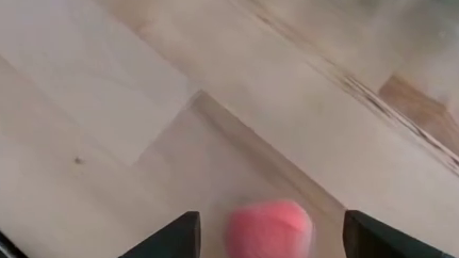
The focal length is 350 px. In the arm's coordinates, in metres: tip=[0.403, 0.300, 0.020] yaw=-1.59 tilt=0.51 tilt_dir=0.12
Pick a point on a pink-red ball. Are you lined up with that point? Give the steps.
Pink-red ball: pixel (268, 241)
Going straight down, the gripper lands at: (277, 225)
Offset right in the image ≈ -0.003 m
Offset up in the image ≈ -0.005 m
Image right, in the arm's axes = (cos(yaw), sin(yaw)) = (cos(-1.59), sin(-1.59)) = (-0.019, -1.000)
Image up, in the arm's axes = (-sin(yaw), cos(yaw)) = (1.000, -0.019)
Move = offset right · image right + offset up · image up = -0.003 · (-0.019, -1.000) + (-0.005) · (1.000, -0.019) = (-0.005, 0.003) m
Target = tip + move = (0.403, 0.300) + (-0.005, 0.003) = (0.398, 0.303) m
Distance to move = √((-0.005)² + 0.003²) = 0.006 m
Lined up (within 0.02 m)? 0.006 < 0.02, so yes
